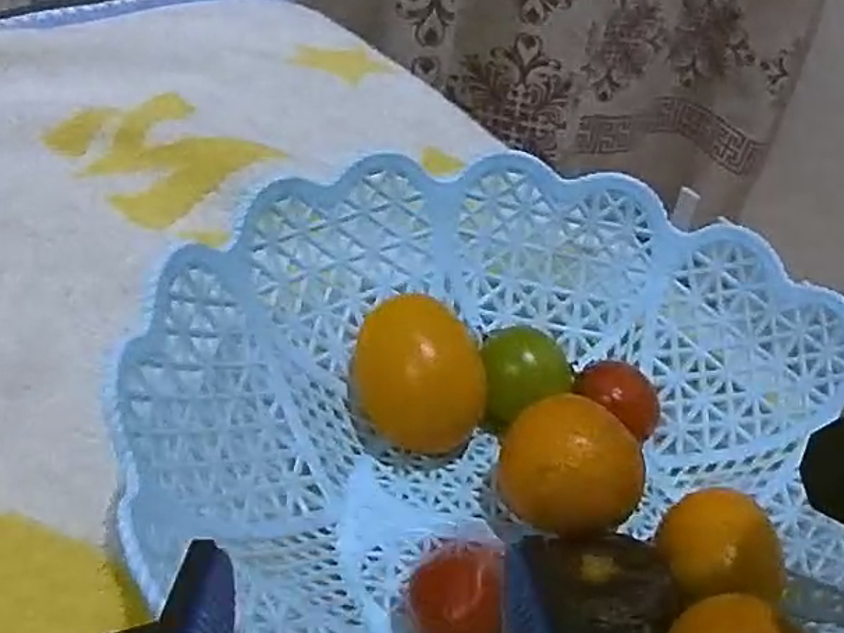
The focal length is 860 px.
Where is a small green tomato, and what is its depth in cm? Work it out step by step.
Pixel: (527, 372)
Edges: (486, 390), (558, 345)
Apparent span = √((558 − 486)² + (390 − 345)²) = 85 px
Physical span ≈ 2.5 cm
Depth = focal length × physical span ÷ apparent span = 860 × 2.5 ÷ 85 = 25.3 cm
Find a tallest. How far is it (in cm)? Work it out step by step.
Pixel: (419, 372)
Edges: (417, 293), (417, 456)
Apparent span = 456 − 293 = 163 px
Physical span ≈ 4.4 cm
Depth = focal length × physical span ÷ apparent span = 860 × 4.4 ÷ 163 = 23.2 cm
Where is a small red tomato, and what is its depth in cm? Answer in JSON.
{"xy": [461, 603], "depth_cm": 18.2}
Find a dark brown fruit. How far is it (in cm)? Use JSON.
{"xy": [607, 582], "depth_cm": 18.4}
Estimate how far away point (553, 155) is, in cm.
68.7
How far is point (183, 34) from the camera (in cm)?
40.3
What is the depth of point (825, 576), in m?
0.202
